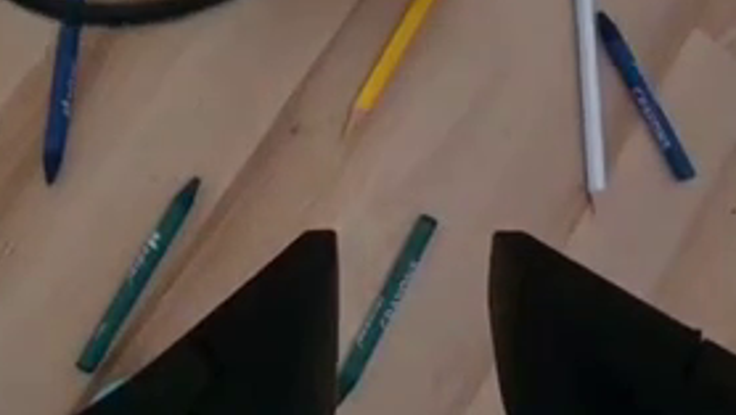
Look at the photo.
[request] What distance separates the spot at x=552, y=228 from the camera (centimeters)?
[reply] 39.1cm
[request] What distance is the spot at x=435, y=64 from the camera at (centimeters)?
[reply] 38.0cm
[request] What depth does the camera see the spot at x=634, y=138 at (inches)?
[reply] 15.8in
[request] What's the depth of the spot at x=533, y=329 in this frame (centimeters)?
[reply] 8.8cm
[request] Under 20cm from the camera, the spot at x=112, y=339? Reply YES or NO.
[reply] NO
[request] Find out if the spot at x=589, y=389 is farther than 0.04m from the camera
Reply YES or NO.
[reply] YES
